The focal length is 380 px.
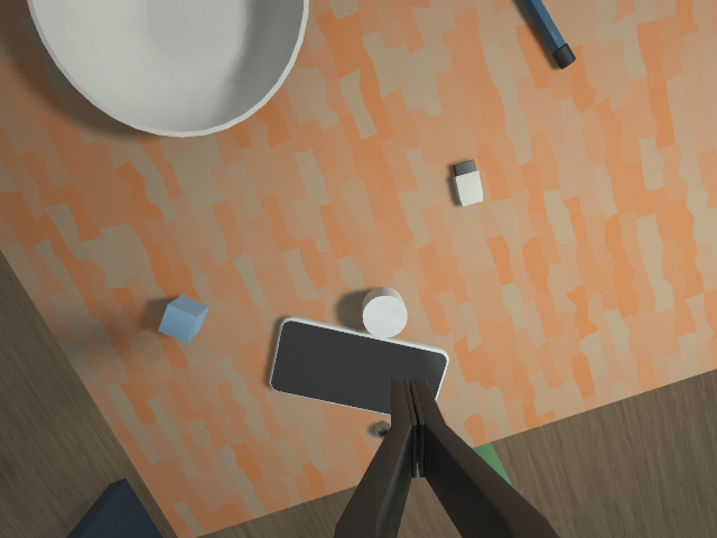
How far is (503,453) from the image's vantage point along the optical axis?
4.334 feet

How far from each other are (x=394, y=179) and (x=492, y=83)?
95 millimetres

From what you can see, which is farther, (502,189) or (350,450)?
(350,450)

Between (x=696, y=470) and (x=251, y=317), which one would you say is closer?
(x=251, y=317)

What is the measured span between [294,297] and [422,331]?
0.359ft

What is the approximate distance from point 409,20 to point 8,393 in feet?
5.47

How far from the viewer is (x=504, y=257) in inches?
11.79

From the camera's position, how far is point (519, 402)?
0.33m

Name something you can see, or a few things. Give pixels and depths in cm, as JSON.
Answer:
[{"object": "cylinder", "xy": [383, 312], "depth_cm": 28.5}, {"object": "bowl", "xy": [174, 57], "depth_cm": 26.2}, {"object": "phone", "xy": [348, 364], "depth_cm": 31.2}, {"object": "nut", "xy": [379, 426], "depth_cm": 32.8}, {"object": "plug", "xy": [467, 183], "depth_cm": 27.9}, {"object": "block", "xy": [183, 318], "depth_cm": 28.6}]

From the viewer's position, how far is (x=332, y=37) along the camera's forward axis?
0.26 meters

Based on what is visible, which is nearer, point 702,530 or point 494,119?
point 494,119

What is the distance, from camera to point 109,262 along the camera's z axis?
300 mm

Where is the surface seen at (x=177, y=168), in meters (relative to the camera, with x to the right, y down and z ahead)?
(-0.135, -0.075, 0.283)

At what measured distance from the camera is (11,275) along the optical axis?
1.17 meters

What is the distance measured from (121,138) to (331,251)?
0.571ft

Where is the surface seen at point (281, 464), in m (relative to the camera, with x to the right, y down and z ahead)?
(-0.070, 0.178, 0.344)

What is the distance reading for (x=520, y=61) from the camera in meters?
0.27

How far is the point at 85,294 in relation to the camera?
12.04 inches
